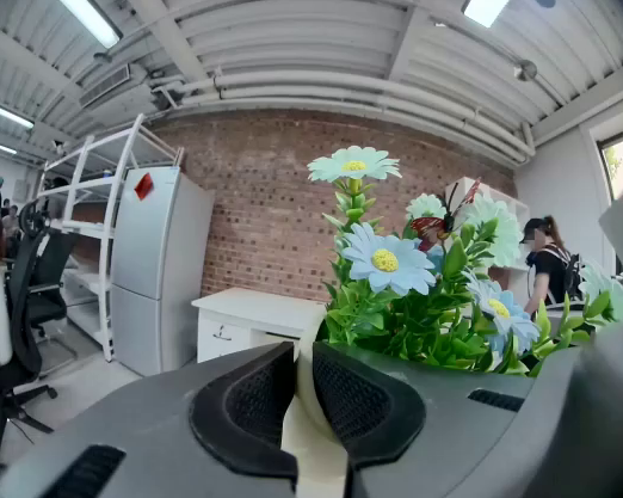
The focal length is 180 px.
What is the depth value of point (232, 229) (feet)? 4.9 ft
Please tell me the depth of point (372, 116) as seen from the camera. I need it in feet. 5.0 ft
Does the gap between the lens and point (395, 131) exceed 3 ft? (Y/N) Y
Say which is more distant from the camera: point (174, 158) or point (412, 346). point (174, 158)
